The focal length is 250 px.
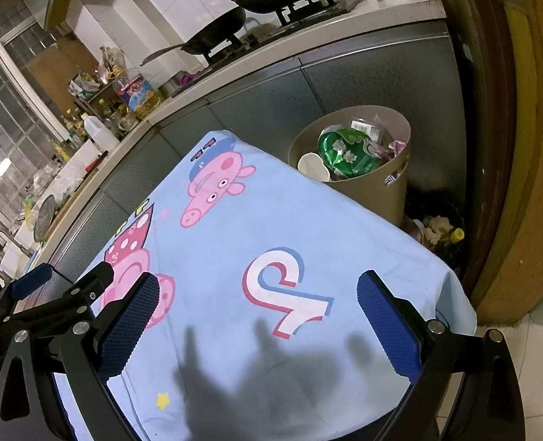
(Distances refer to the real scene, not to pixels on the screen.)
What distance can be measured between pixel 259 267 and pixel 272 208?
8.2cm

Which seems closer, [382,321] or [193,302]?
[382,321]

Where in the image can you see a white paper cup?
(313, 166)

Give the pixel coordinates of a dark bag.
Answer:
(427,203)

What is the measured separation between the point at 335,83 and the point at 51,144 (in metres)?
1.563

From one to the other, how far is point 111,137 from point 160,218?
2.772 ft

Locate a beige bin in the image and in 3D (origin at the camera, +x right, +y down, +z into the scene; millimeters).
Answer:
[372, 186], at (138, -46, 321)

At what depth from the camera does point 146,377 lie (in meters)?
0.248

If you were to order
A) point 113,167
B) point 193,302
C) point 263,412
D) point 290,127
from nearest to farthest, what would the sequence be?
1. point 263,412
2. point 193,302
3. point 290,127
4. point 113,167

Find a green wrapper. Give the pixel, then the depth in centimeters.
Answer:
(346,153), 37.0 centimeters

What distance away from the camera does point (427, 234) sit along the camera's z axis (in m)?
0.640

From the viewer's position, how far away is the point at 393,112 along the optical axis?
361mm

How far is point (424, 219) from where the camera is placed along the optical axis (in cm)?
68.8

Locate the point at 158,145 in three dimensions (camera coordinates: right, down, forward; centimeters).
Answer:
(-50.3, -33.1, 99.8)

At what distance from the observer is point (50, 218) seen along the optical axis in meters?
0.837

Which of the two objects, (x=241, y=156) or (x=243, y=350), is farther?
(x=241, y=156)

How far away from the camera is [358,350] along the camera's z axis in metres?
0.181

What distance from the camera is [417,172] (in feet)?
1.943

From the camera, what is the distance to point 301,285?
24.3 cm

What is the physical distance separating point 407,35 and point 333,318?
50.3cm

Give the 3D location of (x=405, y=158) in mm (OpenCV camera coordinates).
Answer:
(190, -84, 309)
